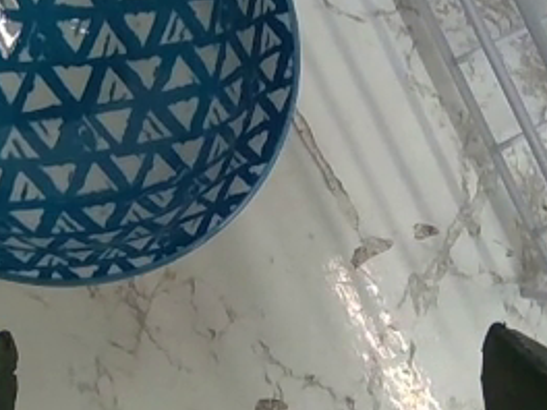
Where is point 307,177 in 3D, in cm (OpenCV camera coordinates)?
(1.1, -0.9, 27.1)

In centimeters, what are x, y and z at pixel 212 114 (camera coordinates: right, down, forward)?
(-1.8, -2.6, 23.9)

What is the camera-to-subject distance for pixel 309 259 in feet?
0.88

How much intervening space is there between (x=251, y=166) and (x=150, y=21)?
66mm

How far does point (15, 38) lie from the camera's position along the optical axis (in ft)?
0.79

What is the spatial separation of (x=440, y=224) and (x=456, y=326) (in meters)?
0.04

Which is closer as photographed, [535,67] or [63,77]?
[63,77]

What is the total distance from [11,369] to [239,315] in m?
0.12

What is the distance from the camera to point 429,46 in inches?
11.34

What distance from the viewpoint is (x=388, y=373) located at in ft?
0.89

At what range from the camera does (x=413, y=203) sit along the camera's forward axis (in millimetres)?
281

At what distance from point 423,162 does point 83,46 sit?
120 millimetres

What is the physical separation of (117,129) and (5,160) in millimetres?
34

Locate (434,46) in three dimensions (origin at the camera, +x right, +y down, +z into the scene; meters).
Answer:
(0.056, -0.055, 0.288)

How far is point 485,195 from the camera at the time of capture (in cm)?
28.8

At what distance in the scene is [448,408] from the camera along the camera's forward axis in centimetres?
27.7

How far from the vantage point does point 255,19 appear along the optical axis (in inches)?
8.72

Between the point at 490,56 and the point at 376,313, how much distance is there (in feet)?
0.33

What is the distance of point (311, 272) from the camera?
269mm

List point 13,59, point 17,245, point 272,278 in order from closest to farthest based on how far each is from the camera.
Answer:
point 17,245, point 13,59, point 272,278

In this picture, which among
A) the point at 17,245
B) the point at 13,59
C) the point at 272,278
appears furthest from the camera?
the point at 272,278

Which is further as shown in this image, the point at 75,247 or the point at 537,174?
the point at 537,174
